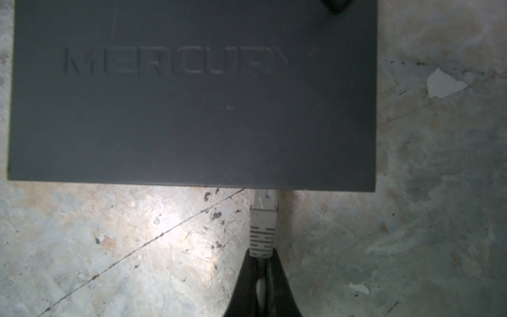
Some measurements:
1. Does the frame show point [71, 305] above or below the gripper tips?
Below
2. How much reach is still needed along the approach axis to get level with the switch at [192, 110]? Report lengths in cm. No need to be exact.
2 cm
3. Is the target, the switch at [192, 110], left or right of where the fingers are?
Left
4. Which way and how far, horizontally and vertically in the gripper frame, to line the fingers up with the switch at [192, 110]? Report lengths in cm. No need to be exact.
Left: 3 cm, up: 7 cm
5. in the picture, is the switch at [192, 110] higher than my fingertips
Yes
